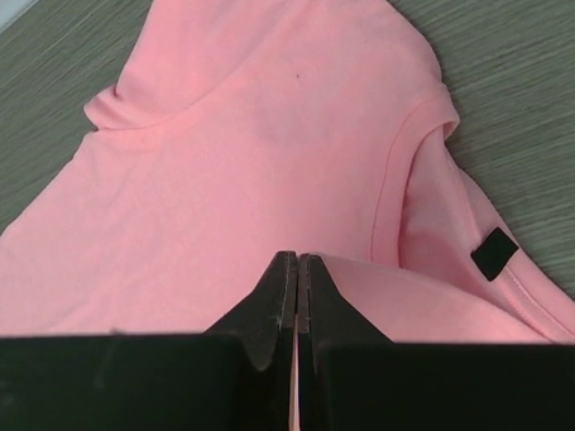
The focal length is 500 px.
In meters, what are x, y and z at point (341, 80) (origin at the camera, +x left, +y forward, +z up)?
(-0.031, 0.275, 0.076)

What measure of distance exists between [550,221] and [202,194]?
8.42 inches

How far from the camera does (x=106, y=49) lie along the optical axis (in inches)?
14.65

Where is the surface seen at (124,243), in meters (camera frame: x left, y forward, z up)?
(0.125, 0.387, -0.021)

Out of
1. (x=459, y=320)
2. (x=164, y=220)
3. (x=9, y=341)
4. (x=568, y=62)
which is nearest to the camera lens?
(x=9, y=341)

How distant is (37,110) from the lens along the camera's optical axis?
16.78 inches

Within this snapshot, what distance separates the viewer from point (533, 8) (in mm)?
222

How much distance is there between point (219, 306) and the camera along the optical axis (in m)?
0.345

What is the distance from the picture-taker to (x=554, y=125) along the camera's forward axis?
224mm

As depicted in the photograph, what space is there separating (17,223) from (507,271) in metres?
0.419

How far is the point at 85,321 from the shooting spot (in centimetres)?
42.5

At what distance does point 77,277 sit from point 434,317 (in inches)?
12.00

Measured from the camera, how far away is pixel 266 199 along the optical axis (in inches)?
12.33

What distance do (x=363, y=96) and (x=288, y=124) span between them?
0.051 m

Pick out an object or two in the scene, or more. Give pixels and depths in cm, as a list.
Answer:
- black neck label (493, 257): 22.6 cm

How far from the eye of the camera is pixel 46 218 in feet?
1.424

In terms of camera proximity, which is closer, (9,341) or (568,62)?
(9,341)

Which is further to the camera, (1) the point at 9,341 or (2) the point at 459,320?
(2) the point at 459,320
